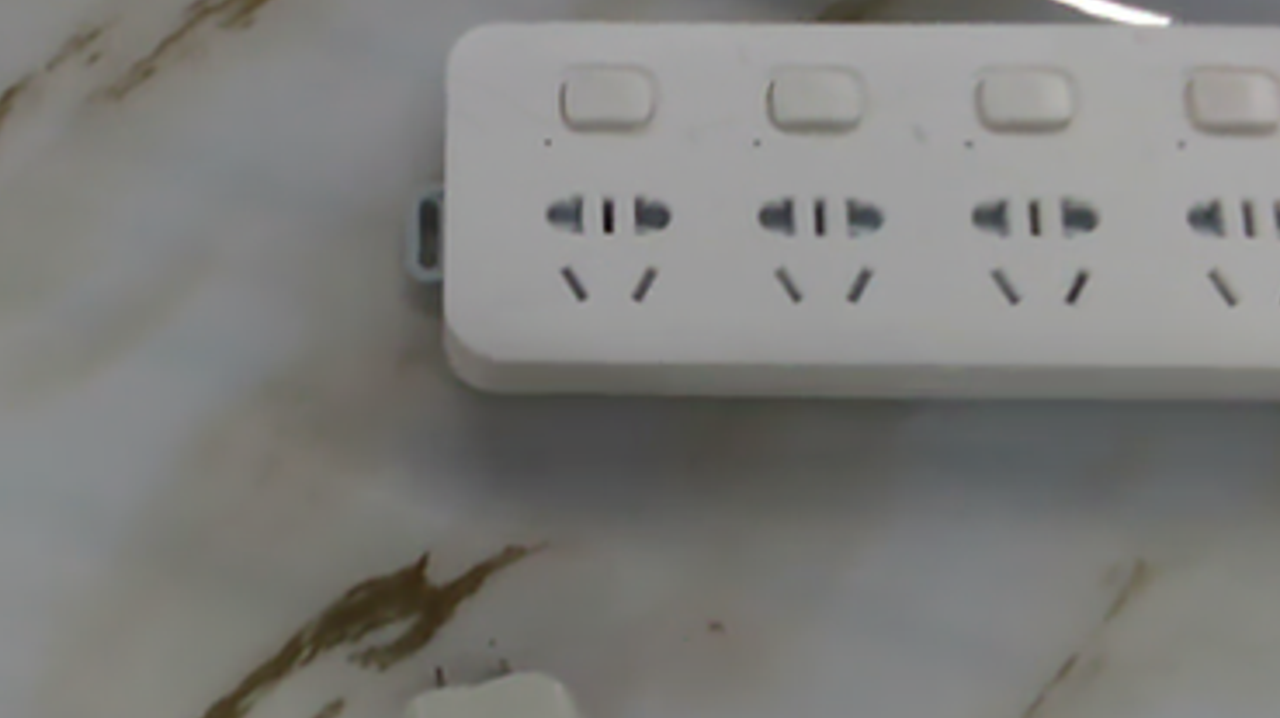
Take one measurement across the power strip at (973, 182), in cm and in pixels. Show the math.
Physical size ≈ 7.6 cm
Endpoints: (972, 395), (974, 27)
Apparent size = √((974 − 972)² + (395 − 27)²) = 368 px
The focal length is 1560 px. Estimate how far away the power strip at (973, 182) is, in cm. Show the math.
Depth = focal length × physical size / apparent size = 1560 × 7.6 / 368 = 32.2 cm
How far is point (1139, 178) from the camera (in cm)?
31.1
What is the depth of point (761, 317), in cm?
30.4
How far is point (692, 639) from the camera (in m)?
0.315
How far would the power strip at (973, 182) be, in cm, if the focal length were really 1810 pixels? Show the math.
Depth = focal length × physical size / apparent size = 1810 × 7.6 / 368 = 37.4 cm
